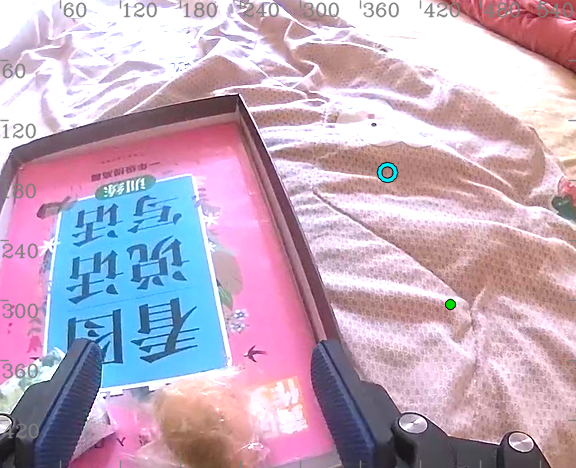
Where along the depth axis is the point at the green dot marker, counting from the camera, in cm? Approximately 22.6 centimetres.
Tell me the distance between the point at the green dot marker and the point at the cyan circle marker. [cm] Approximately 12.3 centimetres.
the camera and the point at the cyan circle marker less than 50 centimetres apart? Yes.
